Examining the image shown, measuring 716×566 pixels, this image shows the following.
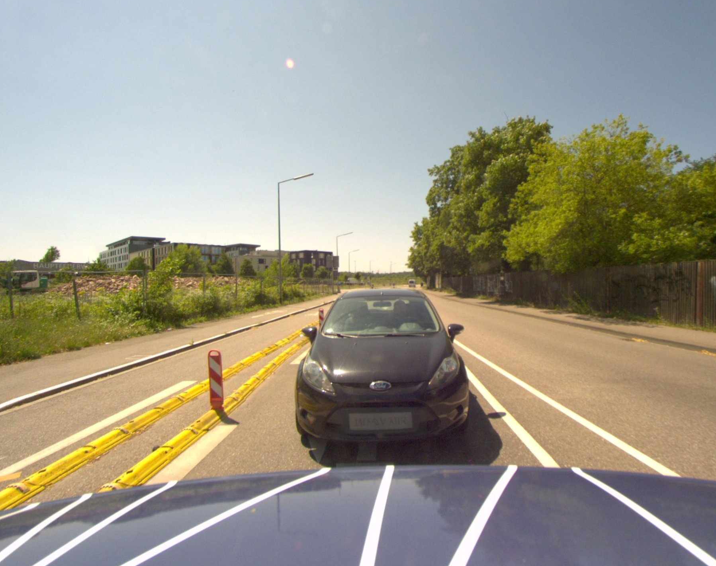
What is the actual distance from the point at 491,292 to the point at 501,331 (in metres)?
16.6

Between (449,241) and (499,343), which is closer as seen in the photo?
(499,343)

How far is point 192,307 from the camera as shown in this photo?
15.2 meters

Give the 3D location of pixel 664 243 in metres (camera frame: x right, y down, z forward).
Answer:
(10.06, -1.28, 10.95)

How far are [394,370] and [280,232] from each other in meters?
22.8

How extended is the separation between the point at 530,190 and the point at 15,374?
20390 millimetres

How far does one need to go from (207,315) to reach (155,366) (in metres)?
8.09

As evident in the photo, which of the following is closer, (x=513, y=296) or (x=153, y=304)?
(x=153, y=304)

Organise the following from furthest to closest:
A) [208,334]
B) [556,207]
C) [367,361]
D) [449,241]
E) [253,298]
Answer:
1. [449,241]
2. [253,298]
3. [556,207]
4. [208,334]
5. [367,361]

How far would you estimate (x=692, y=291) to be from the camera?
10.2 m

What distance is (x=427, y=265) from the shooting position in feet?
164

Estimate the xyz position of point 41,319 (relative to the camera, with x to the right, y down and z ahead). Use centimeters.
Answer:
(-1143, 134, 1440)

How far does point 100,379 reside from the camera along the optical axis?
6961 mm

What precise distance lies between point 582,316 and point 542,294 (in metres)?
4.85

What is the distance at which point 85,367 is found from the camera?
793 centimetres

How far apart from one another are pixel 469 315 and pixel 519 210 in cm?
724

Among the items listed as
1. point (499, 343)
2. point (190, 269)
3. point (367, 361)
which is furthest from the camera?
point (190, 269)

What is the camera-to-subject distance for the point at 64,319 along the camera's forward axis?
45.2 feet

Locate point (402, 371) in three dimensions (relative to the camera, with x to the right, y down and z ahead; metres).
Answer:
(0.42, 0.80, 3.28)

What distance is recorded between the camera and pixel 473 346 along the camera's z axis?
29.6 ft

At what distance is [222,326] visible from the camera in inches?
575

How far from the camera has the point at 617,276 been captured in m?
13.5

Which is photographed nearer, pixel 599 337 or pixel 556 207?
pixel 599 337
